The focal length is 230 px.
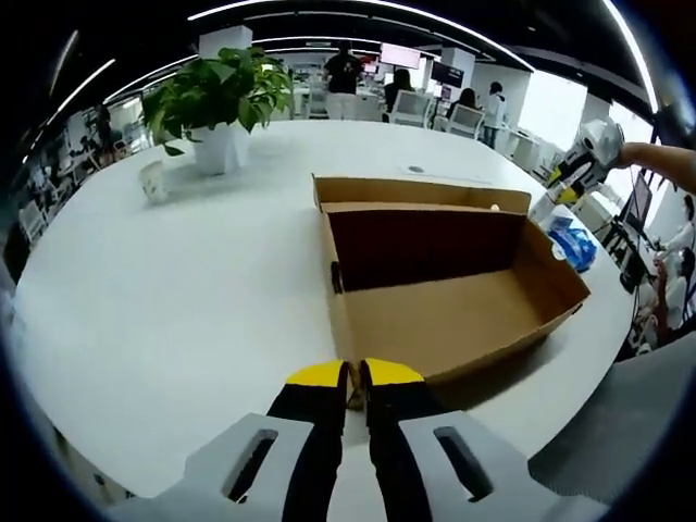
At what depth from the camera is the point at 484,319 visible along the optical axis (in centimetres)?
23.9

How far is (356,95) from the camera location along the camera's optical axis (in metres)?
2.305

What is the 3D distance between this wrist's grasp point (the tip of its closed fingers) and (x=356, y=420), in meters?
0.093

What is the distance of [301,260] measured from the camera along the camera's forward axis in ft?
0.925

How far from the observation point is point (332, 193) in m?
0.345

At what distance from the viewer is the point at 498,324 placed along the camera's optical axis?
0.233 meters

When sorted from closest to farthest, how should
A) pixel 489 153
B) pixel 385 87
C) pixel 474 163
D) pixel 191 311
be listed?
pixel 191 311 < pixel 474 163 < pixel 489 153 < pixel 385 87

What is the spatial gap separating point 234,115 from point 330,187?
0.893 ft

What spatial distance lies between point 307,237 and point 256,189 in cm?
18.3

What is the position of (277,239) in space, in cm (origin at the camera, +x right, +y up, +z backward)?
(-10.8, 2.7, -30.4)

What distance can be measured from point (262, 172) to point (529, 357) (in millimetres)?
581

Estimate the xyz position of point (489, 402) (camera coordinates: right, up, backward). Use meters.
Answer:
(0.134, -0.144, -0.168)

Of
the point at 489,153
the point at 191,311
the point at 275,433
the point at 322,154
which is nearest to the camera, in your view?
the point at 275,433

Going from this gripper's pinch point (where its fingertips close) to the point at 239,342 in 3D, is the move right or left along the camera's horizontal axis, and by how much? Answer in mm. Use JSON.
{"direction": "left", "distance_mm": 112}

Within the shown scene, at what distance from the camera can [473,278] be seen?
28.3 centimetres

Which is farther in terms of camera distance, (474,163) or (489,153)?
(489,153)

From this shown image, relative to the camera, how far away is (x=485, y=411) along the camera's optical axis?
16.3 cm

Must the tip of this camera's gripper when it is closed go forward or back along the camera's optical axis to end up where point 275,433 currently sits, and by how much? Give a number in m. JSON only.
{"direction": "back", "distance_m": 0.071}

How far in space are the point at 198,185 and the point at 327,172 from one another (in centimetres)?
30.1

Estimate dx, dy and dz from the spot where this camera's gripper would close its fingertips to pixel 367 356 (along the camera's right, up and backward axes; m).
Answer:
(0.013, -0.039, -0.076)

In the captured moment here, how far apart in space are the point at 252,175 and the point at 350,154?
0.259 m

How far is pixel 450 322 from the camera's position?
0.233m

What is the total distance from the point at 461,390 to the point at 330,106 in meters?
3.020

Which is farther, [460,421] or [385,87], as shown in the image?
[385,87]

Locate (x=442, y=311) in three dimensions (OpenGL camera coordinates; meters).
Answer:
(0.097, -0.059, -0.243)

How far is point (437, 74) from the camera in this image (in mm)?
2601

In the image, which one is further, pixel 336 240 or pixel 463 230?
pixel 463 230
